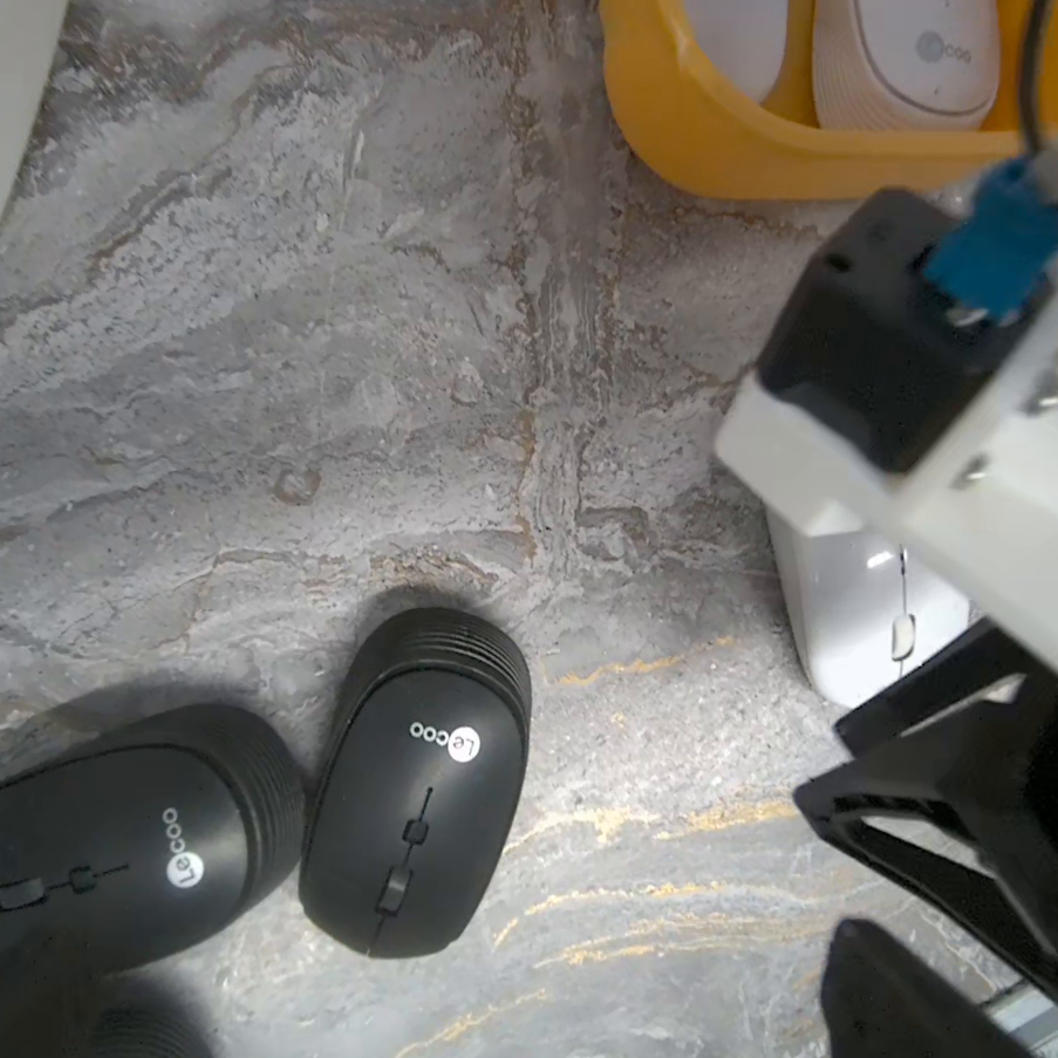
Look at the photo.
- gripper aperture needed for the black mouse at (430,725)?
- 0.056 metres
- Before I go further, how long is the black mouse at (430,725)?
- 0.098 metres
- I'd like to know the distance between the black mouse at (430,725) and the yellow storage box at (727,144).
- 0.173 metres
